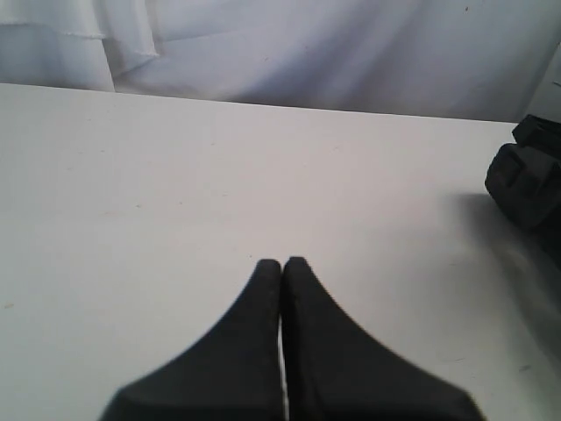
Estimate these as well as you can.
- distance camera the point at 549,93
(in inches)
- 32.9 in.
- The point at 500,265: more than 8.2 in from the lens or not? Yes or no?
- Yes.
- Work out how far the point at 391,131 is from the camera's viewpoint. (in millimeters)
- 630 mm.
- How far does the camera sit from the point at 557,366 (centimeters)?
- 31.3 cm.
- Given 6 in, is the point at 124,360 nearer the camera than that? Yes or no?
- No.
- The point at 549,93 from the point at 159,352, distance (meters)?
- 0.855 m.
